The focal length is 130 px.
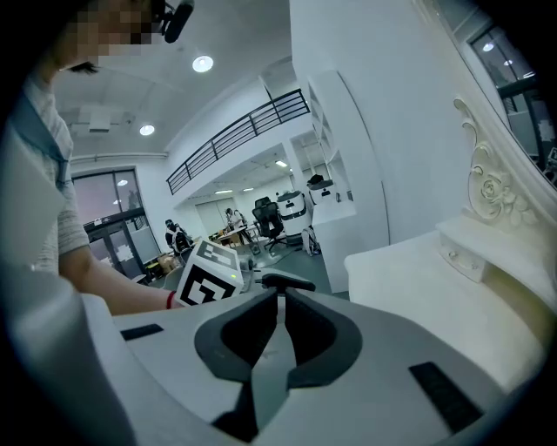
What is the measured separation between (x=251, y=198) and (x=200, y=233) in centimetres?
287.2

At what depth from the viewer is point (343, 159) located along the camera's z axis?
0.83 metres

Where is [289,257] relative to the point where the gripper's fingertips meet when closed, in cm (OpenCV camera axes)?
(14.8, 55.0, 221.7)

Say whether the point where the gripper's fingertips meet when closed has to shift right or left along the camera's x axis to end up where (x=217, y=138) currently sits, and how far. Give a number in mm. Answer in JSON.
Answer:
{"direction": "left", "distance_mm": 2005}

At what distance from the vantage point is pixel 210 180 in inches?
150.63

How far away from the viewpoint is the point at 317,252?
2.06m

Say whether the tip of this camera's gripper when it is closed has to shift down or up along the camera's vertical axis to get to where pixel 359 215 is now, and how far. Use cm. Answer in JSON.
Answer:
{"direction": "up", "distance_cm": 11.7}

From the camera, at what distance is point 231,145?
3.38 m

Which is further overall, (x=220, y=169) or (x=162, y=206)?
(x=162, y=206)

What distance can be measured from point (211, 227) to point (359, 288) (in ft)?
20.84

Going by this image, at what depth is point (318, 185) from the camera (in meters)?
2.39

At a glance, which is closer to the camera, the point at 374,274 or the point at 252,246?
the point at 374,274

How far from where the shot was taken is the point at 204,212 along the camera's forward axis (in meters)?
5.46

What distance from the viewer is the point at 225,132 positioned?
10.915ft

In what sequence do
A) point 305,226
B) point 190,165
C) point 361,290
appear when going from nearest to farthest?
point 361,290 → point 305,226 → point 190,165

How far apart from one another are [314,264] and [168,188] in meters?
6.33

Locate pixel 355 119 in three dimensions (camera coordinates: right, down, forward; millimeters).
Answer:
(523, -738, 713)

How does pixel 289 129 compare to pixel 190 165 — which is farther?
pixel 190 165

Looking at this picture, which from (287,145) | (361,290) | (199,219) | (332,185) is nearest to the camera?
(361,290)

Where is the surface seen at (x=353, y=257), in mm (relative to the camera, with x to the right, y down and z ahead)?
(269, 124, 447)

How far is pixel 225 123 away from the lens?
3.24 meters

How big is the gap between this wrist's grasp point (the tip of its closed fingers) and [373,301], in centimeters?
30.1

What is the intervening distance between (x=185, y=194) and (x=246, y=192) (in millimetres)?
2529

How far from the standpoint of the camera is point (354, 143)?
0.77 meters

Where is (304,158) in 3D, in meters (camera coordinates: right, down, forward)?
(0.772, -2.252, 4.182)

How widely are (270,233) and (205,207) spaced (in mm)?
4379

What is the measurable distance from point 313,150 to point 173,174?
548.1 cm
